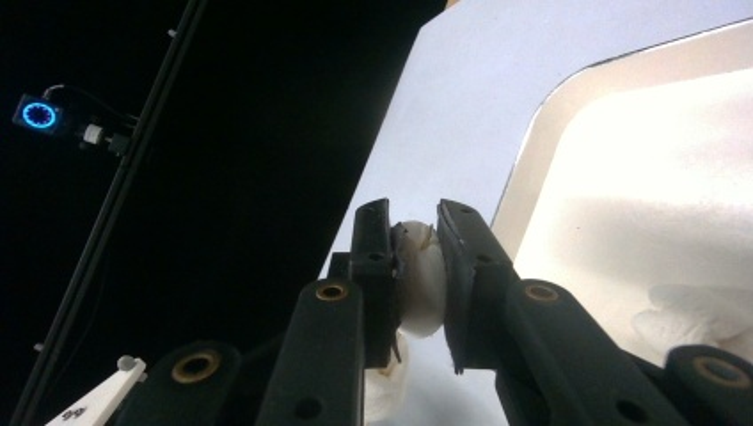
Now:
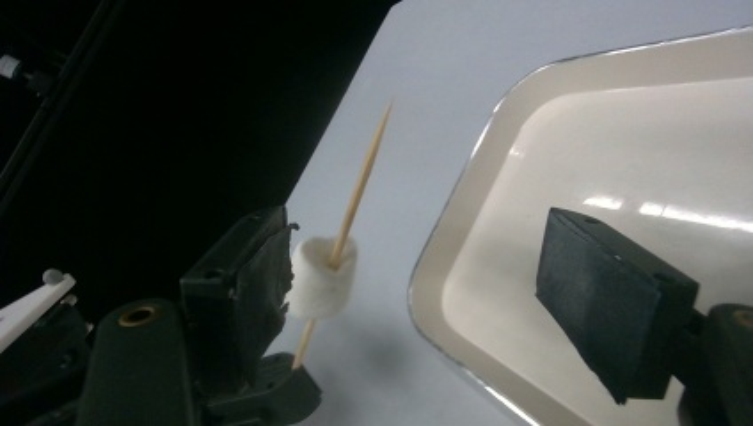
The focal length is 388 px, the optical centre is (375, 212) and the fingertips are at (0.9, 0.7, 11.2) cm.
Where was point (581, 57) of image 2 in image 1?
[614, 59]
